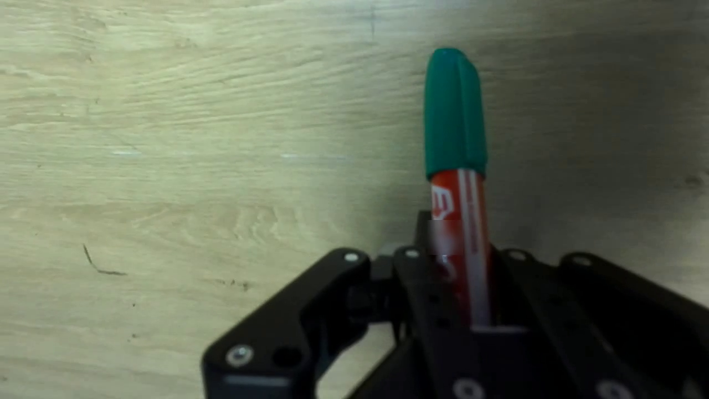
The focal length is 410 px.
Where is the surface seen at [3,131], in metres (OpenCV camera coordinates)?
(-0.253, -0.049, 0.290)

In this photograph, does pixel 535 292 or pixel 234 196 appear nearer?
pixel 535 292

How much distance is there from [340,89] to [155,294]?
0.237m

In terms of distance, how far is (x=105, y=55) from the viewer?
25.4cm

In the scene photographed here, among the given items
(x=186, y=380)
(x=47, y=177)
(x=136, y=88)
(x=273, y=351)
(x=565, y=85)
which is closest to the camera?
(x=273, y=351)

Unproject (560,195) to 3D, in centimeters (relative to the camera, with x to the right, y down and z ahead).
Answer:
(12.3, -0.3, 24.7)

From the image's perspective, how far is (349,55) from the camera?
0.230m

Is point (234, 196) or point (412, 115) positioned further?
point (234, 196)

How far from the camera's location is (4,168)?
305 mm

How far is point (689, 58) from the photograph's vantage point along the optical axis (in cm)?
20.5

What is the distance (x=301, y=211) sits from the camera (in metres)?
0.281

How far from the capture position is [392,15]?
0.714 feet

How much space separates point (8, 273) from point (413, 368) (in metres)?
0.418

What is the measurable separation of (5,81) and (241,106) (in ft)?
0.541

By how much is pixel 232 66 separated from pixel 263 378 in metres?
0.208

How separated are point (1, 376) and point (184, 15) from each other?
1.463 ft

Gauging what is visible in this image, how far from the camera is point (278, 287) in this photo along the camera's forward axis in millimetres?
316

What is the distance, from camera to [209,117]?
261 mm

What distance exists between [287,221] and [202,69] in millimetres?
112

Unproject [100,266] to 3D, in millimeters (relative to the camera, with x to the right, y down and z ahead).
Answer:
(-212, 55, 336)

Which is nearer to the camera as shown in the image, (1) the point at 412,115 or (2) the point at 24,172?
(1) the point at 412,115

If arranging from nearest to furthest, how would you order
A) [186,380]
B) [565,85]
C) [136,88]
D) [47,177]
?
1. [565,85]
2. [136,88]
3. [47,177]
4. [186,380]

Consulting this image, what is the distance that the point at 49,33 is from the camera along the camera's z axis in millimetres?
253
